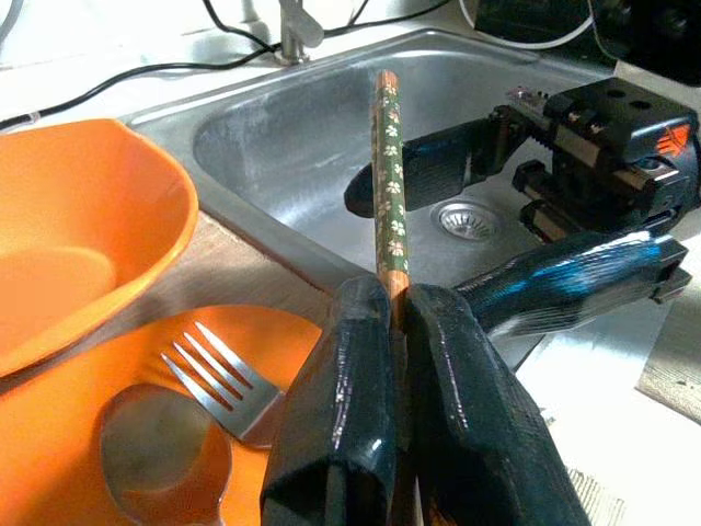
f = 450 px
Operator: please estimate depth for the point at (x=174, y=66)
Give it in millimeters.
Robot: 459 mm
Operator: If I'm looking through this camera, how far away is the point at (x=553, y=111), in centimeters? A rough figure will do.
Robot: 15 cm
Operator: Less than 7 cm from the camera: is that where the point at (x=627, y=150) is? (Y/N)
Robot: N
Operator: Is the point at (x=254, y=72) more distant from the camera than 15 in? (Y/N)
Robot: Y
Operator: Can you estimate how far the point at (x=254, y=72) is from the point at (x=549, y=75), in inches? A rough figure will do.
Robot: 14 in
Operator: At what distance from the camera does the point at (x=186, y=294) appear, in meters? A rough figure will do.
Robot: 0.24 m
